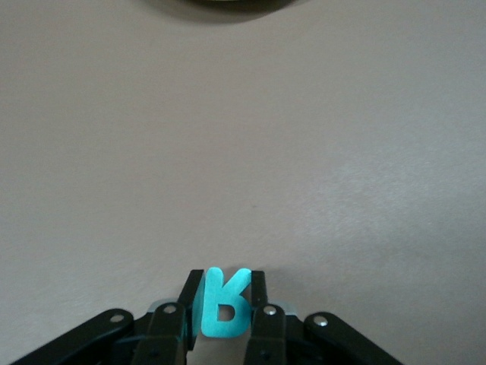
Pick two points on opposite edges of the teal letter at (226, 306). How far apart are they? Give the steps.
Real size ≈ 2.6 cm
Edge pixels: (225, 336), (227, 282)
Apparent size = sqrt((227 - 225)^2 + (336 - 282)^2) = 54 px
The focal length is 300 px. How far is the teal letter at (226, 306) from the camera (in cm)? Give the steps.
Depth = focal length * real size / apparent size = 300 * 2.6 / 54 = 14.4 cm
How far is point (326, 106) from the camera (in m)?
0.210
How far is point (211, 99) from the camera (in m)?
0.216
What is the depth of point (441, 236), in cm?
17.7
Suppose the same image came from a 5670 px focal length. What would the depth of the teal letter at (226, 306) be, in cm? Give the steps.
Depth = focal length * real size / apparent size = 5670 * 2.6 / 54 = 273.0 cm
